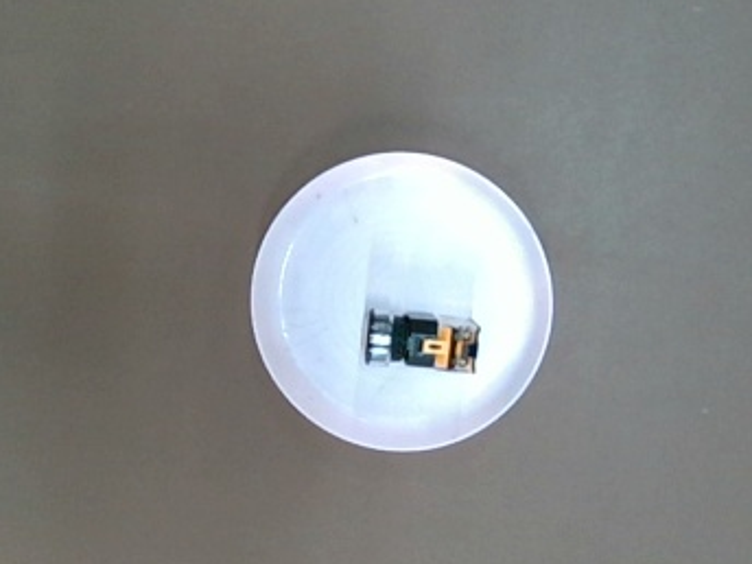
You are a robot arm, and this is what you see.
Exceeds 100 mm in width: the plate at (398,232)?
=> yes
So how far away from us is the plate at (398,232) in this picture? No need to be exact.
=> 53 cm
